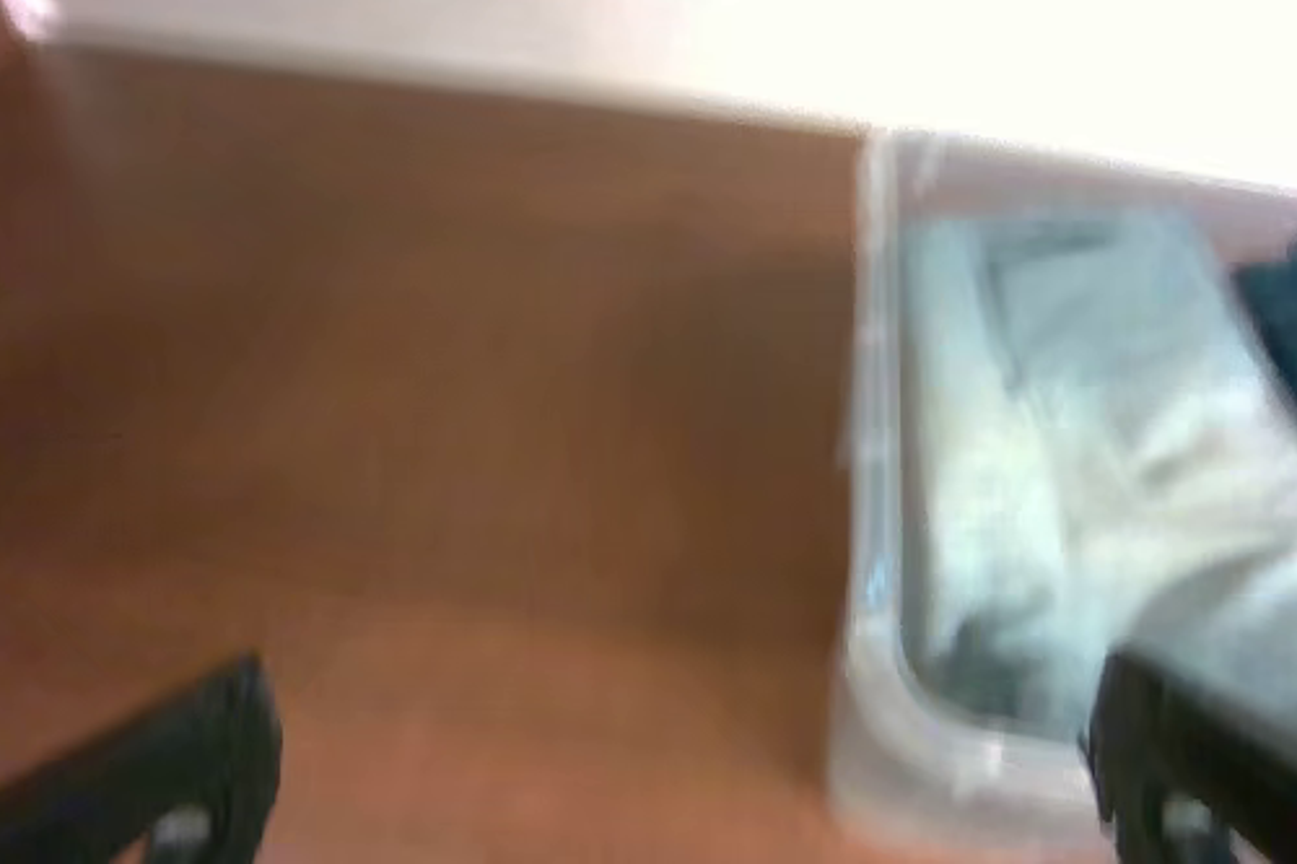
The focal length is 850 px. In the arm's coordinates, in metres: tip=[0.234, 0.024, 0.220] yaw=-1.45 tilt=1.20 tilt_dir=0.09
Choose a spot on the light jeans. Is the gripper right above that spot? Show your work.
Light jeans: pixel (1106, 450)
Going straight down, the gripper lands: below the image
Gap right in the image ~ 0.157 m
Gap up in the image ~ 0.150 m
Image right, in the arm's axes = (cos(yaw), sin(yaw)) = (cos(-1.45), sin(-1.45)) = (0.121, -0.993)
Image up, in the arm's axes = (-sin(yaw), cos(yaw)) = (0.993, 0.121)
Move = gap right * image right + gap up * image up = 0.157 * (0.121, -0.993) + 0.150 * (0.993, 0.121) = (0.168, -0.138) m
Target = tip + move = (0.234, 0.024) + (0.168, -0.138) = (0.402, -0.114) m
Length of the move = sqrt(0.168**2 + (-0.138)**2) = 0.217 m
Lined up (within 0.02 m)? 0.217 >= 0.02, so no
